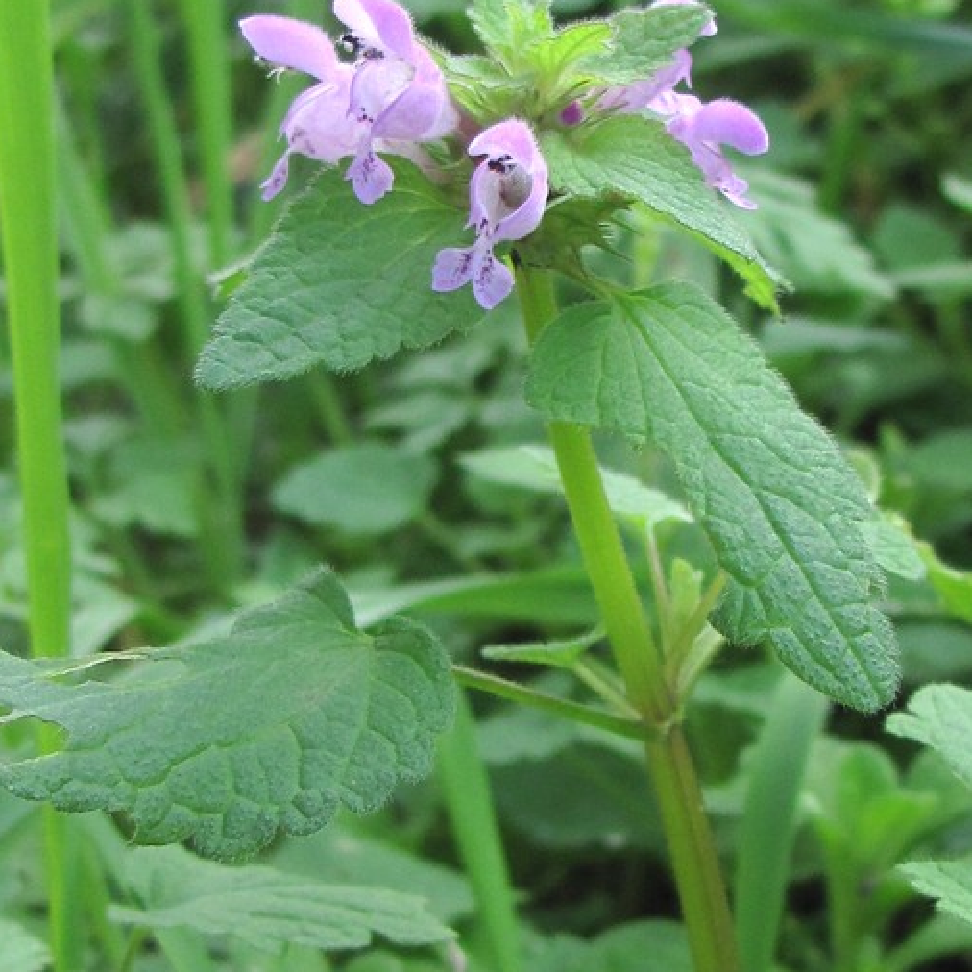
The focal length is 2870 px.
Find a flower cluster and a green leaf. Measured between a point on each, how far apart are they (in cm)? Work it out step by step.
Flower cluster: at (423, 110), depth ~ 13.9 cm
Green leaf: at (204, 721), depth ~ 13.3 cm
Offset across the image ~ 3.1 cm
Depth offset = 13.9 - 13.3 = 0.6 cm
Straight-line distance = sqrt(offset across the image**2 + depth offset**2) = sqrt(3.1**2 + 0.6**2) = 3.2 cm
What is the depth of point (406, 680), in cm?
13.6
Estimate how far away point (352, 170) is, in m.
0.139
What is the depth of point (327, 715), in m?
0.134
